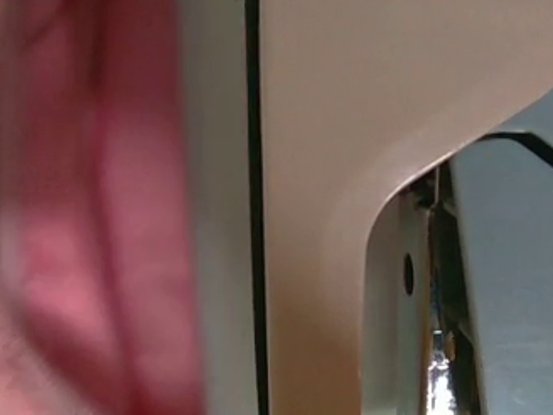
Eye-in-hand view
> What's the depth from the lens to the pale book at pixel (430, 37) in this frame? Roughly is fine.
7 cm
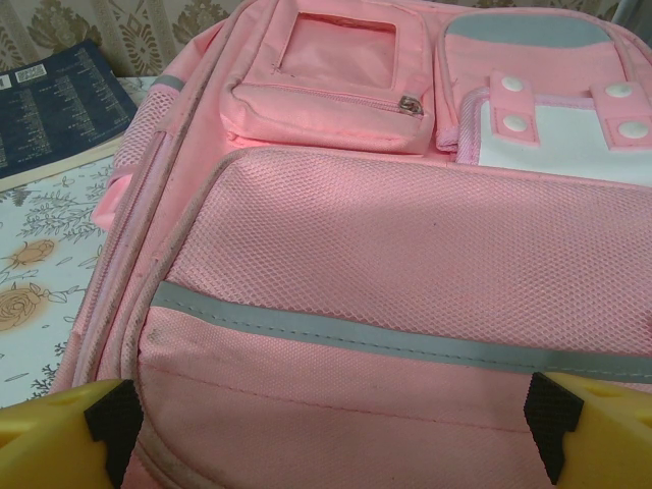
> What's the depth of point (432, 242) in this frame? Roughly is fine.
15 cm
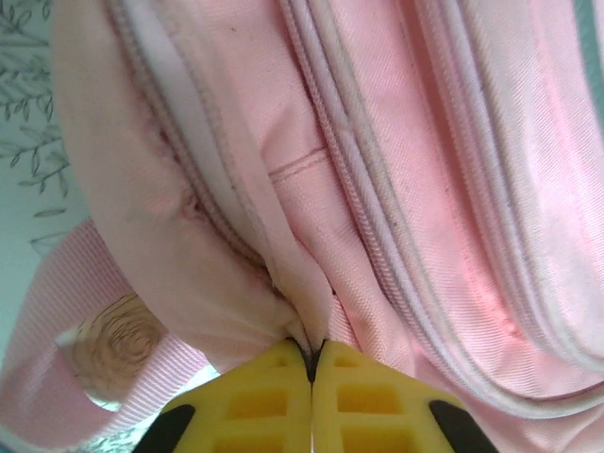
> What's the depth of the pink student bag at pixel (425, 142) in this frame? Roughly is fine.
11 cm
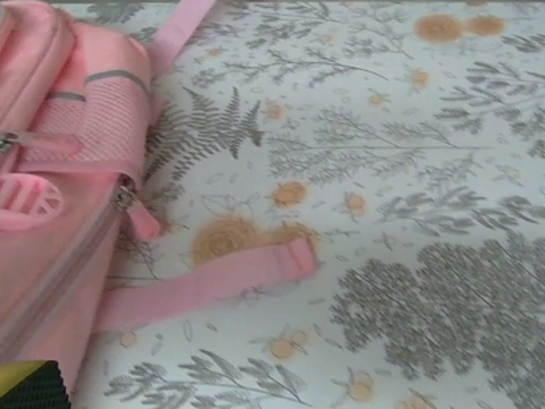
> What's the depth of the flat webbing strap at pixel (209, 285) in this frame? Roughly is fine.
31 cm
